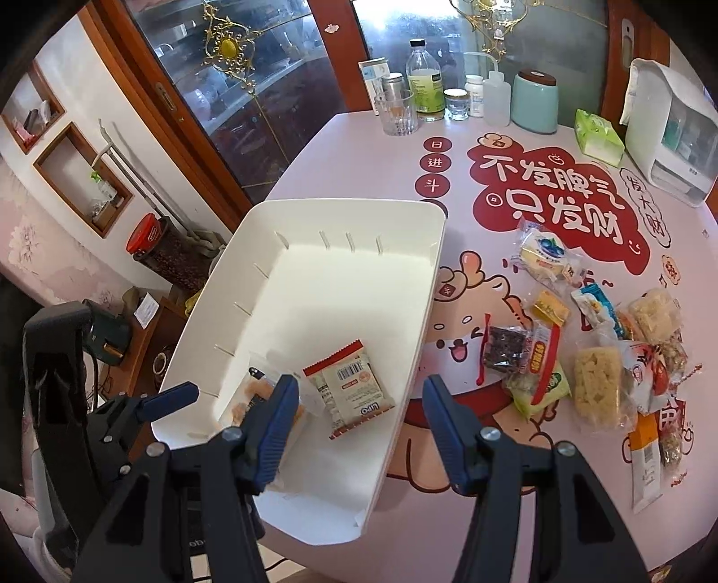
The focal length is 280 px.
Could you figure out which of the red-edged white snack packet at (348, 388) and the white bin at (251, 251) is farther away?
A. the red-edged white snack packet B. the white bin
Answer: B
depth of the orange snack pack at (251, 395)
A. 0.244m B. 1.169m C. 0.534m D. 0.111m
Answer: A
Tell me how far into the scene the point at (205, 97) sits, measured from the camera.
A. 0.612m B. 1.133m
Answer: A
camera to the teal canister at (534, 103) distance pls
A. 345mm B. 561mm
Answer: A
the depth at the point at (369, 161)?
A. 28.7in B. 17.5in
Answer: B
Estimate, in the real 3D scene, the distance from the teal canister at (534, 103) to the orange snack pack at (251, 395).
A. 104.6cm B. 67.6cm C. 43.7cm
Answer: B
